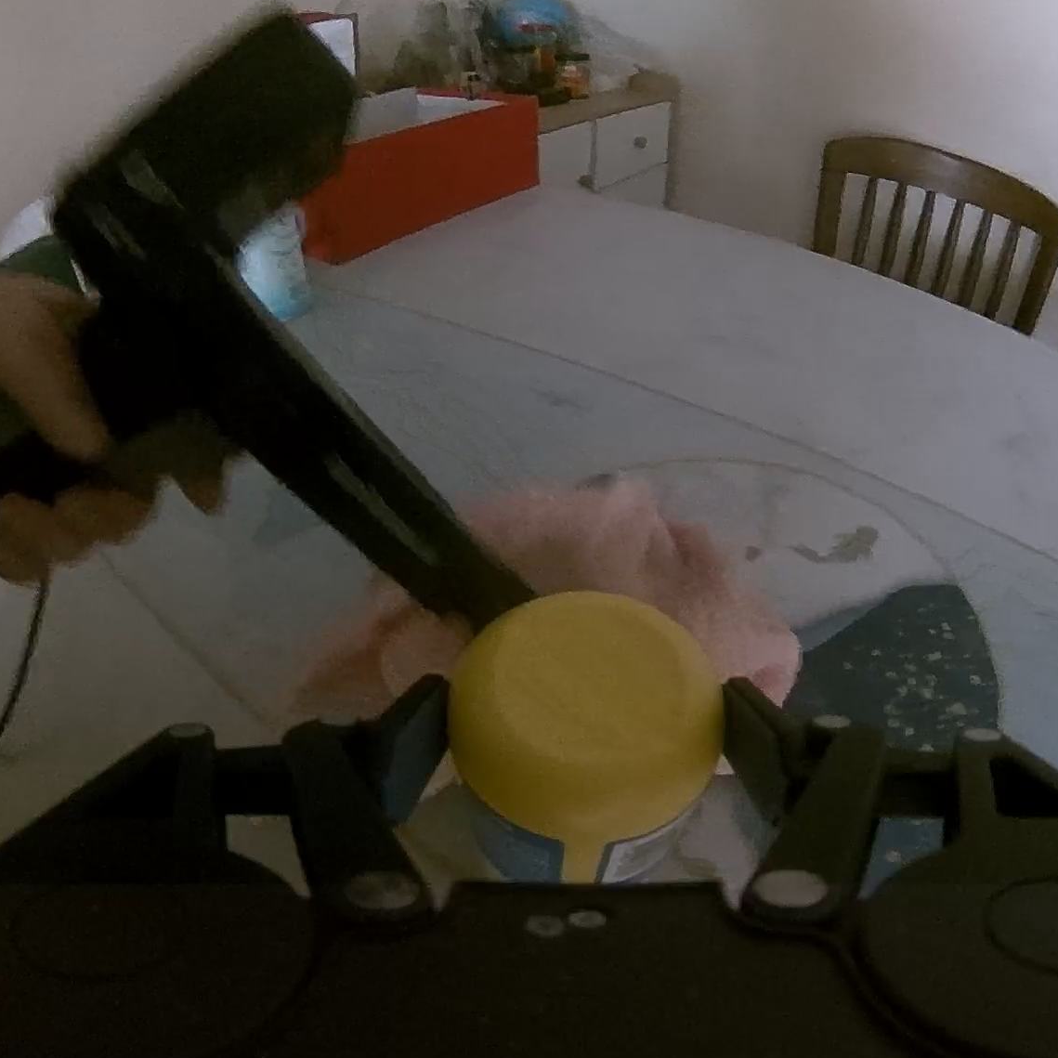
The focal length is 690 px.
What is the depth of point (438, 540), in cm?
14.3
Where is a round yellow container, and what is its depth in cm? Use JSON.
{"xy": [585, 707], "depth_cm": 10.6}
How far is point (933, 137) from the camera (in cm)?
94.9
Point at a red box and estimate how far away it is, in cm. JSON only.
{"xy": [399, 183], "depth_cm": 56.3}
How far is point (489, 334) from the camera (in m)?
0.464
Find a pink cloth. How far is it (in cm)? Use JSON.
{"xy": [606, 539], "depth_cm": 20.2}
